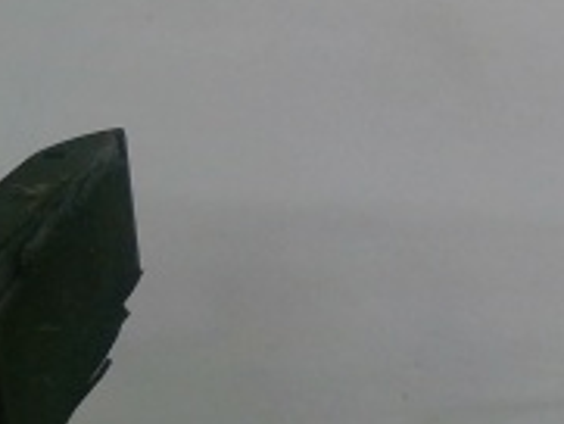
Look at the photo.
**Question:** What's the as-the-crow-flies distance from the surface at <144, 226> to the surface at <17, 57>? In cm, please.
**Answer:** 8.8

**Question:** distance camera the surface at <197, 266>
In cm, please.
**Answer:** 19.5

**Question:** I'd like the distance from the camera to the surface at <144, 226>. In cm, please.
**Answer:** 20.2

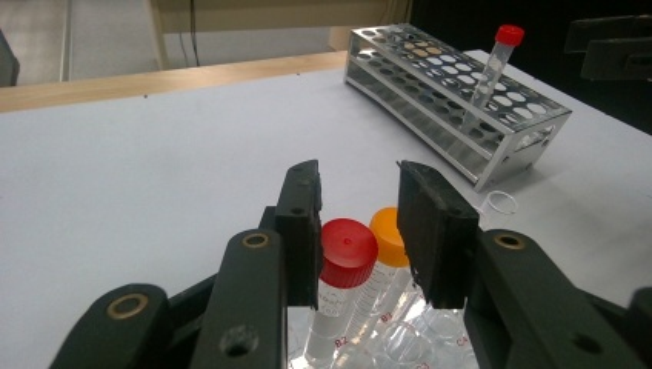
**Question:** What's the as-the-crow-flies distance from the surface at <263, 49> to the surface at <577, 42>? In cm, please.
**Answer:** 223.0

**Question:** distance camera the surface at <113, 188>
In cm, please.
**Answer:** 27.8

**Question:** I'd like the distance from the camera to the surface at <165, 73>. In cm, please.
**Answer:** 47.3

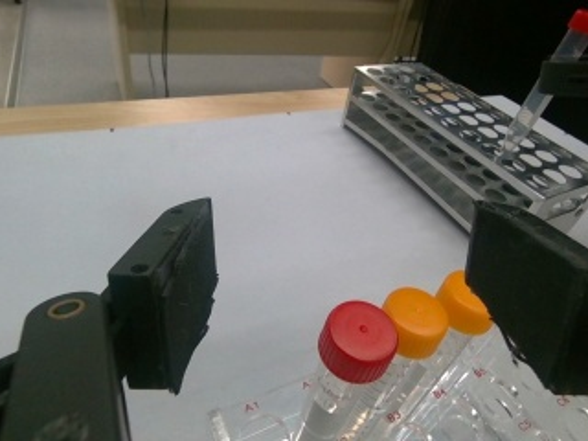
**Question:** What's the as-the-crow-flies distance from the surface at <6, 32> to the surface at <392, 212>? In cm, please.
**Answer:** 288.3

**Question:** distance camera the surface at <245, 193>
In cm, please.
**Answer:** 35.6

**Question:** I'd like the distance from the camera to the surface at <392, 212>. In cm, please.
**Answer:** 36.6

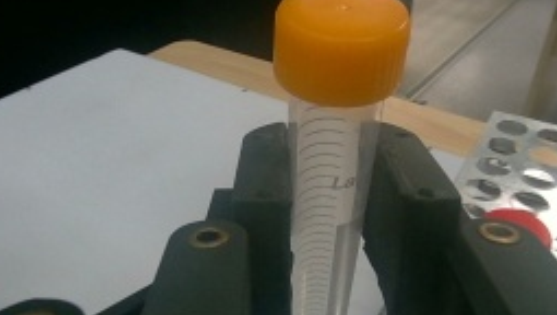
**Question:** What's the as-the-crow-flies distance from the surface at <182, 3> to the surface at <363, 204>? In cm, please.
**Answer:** 127.3

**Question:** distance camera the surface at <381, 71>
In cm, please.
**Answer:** 6.6

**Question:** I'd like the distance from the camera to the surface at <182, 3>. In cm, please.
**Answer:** 126.4

